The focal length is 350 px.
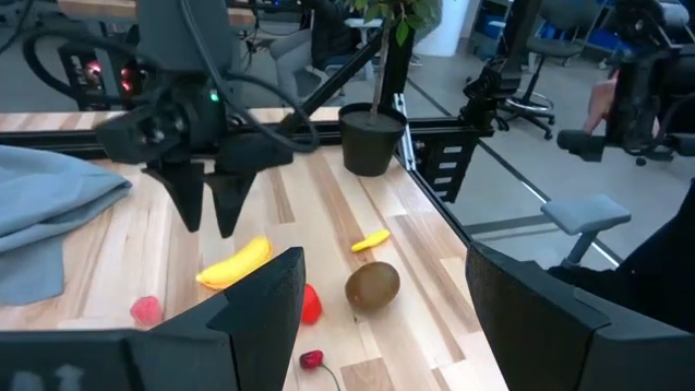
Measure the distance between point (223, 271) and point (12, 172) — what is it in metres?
0.363

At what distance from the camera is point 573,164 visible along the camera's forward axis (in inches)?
111.13

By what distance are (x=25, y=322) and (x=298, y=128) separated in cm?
50.1

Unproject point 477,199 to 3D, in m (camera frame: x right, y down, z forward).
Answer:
(0.830, 0.025, 2.246)

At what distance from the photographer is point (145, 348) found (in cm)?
3.8

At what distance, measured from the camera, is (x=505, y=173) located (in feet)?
8.443

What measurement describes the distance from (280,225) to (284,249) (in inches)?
1.95

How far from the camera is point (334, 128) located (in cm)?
74.9

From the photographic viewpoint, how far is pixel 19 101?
249.3cm

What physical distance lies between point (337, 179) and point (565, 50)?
3496mm

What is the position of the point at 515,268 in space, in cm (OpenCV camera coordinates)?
(4.1, 1.8, 8.6)

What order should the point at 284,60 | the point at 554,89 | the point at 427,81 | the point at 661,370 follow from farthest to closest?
the point at 554,89 → the point at 427,81 → the point at 284,60 → the point at 661,370

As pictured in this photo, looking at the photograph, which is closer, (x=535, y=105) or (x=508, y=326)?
(x=508, y=326)

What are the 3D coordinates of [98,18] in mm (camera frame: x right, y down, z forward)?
(-1078, -768, 1536)

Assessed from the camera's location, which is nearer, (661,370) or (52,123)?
(661,370)

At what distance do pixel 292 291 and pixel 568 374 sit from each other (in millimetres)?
61

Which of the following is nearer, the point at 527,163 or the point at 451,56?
the point at 527,163

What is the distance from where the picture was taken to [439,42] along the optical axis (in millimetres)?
4497

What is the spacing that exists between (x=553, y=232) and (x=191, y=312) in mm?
2357

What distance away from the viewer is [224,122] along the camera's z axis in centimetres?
31.9

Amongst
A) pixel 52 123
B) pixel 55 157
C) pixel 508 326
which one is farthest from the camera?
pixel 52 123

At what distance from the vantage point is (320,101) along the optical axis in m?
0.677

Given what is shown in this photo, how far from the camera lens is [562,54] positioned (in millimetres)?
3161
